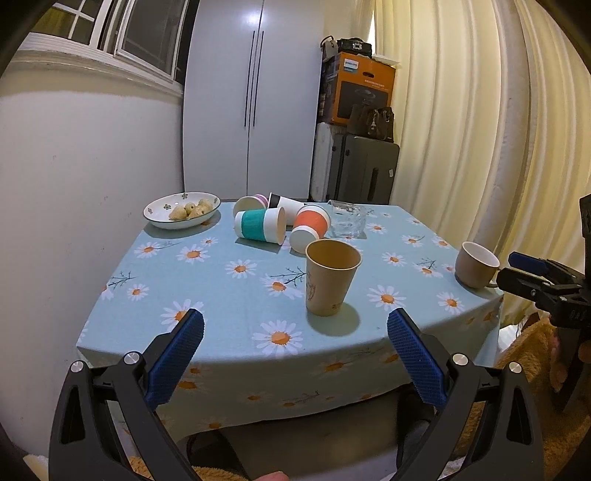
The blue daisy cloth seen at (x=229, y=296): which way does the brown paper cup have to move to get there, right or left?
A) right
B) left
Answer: B
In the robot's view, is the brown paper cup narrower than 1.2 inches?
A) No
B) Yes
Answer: A
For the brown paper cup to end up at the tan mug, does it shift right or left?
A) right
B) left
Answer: A
